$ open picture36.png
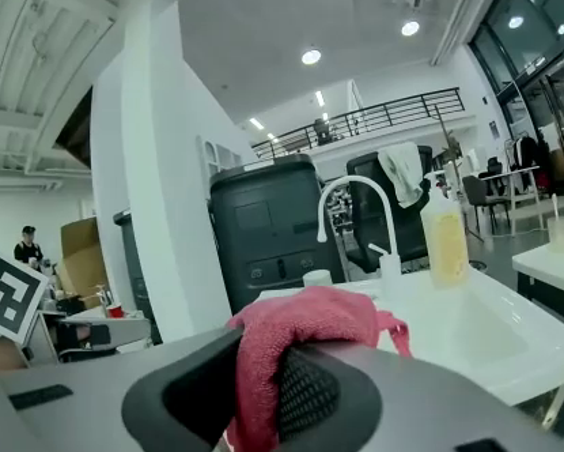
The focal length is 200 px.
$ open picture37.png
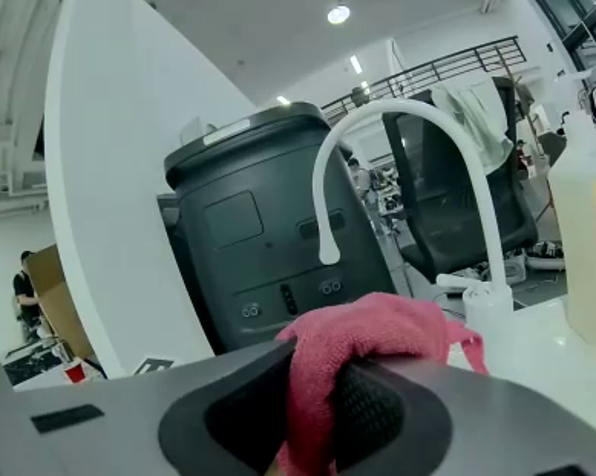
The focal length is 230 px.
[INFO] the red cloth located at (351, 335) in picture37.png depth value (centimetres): 8.5
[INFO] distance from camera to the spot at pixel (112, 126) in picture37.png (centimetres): 51.6
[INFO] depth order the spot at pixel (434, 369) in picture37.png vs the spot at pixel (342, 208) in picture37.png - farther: spot at pixel (342, 208) in picture37.png
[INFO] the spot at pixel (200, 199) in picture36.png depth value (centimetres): 85.4
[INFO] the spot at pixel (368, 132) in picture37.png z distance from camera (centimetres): 484.4
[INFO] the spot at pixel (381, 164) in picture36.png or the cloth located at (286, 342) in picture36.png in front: cloth located at (286, 342) in picture36.png
